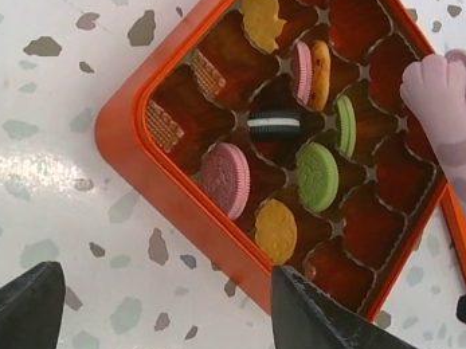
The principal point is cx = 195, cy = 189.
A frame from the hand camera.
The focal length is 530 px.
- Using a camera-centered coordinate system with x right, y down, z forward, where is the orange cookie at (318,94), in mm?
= (70, -53, 294)
